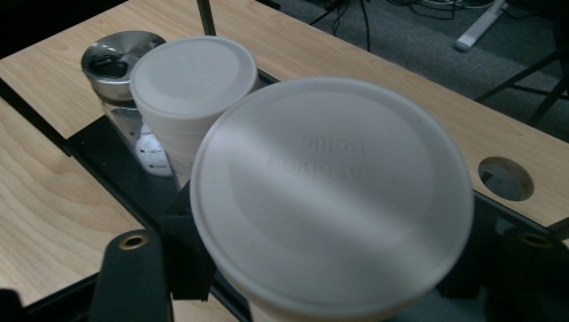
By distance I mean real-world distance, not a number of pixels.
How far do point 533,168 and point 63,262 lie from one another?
0.418 metres

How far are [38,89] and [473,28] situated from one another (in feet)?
5.629

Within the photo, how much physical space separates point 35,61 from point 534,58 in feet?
5.849

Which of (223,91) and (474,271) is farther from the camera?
(223,91)

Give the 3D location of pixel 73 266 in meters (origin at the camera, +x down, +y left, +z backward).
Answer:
(0.080, 0.161, -0.221)

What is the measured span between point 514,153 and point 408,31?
1.390 metres

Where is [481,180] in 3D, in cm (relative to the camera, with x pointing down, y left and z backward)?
(1.8, -18.4, -27.1)

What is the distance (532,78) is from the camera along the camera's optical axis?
48.73 inches

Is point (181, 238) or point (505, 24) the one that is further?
point (505, 24)

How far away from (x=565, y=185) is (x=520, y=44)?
154.1 centimetres

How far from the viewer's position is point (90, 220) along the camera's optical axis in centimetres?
24.2

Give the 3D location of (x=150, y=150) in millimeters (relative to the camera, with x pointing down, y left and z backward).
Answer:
(-8, 99, -217)

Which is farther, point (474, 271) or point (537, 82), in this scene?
point (537, 82)

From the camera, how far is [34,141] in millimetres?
287

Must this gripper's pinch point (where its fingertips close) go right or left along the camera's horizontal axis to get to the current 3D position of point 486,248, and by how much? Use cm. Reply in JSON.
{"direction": "right", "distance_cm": 4.0}

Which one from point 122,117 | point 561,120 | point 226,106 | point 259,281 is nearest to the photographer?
point 259,281

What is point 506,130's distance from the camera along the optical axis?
0.304 meters

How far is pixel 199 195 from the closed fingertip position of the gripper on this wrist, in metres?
0.052

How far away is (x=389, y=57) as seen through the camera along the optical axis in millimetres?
1331

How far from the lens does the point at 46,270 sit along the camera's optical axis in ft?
0.718

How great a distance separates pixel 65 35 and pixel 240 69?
0.395m

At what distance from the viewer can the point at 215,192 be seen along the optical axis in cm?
6.8

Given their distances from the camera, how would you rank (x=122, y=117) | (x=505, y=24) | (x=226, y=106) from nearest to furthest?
1. (x=226, y=106)
2. (x=122, y=117)
3. (x=505, y=24)

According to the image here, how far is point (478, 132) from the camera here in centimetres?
30.1

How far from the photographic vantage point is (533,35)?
56.73 inches

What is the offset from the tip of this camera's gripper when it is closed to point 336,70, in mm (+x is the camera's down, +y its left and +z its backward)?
(-116, -54, -239)

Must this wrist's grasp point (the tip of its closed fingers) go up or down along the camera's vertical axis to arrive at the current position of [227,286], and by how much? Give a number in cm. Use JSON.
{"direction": "down", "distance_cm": 8.1}
